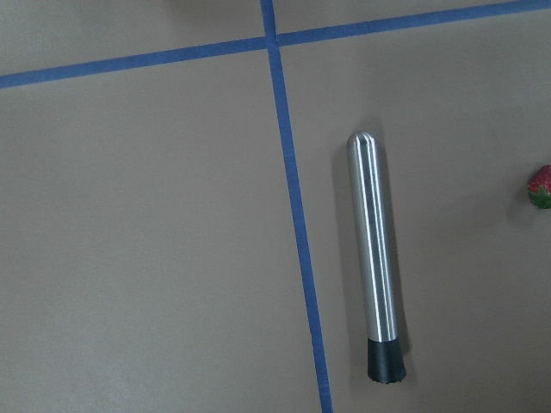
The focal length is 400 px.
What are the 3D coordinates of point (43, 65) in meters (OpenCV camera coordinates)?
(-0.187, -0.115, 0.321)

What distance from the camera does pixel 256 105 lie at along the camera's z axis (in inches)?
13.03

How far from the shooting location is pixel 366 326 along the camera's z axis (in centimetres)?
35.3

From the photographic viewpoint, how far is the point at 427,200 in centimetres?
34.4

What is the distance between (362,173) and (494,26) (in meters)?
0.167

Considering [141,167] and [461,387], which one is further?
[461,387]

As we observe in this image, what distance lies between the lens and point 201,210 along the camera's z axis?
0.338 meters

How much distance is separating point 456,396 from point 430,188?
0.192m

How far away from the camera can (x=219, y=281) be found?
13.54 inches

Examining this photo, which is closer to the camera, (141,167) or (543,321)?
(141,167)

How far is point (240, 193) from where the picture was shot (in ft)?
1.107

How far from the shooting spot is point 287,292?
0.347m

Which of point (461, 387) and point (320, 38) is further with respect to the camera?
point (461, 387)

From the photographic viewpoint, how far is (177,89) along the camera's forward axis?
327 mm

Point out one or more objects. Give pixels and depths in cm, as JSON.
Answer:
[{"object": "steel muddler", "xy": [373, 258], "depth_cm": 33.0}]

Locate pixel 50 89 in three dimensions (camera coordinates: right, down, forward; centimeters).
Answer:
(-18.3, -9.7, 32.3)

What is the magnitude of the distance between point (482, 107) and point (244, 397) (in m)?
0.325

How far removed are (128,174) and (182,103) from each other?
0.242 ft
